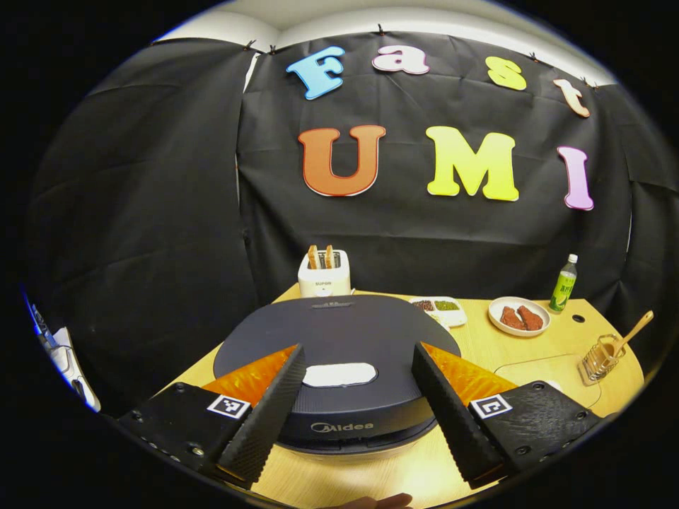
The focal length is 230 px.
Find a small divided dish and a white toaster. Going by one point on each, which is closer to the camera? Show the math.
Small divided dish: at (440, 309), depth ≈ 62.7 cm
White toaster: at (324, 272), depth ≈ 56.9 cm
Compare the depths: 56.9 < 62.7
Closer to the camera: white toaster
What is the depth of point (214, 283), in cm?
78.2
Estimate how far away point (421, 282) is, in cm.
83.7
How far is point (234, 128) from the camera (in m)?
0.71
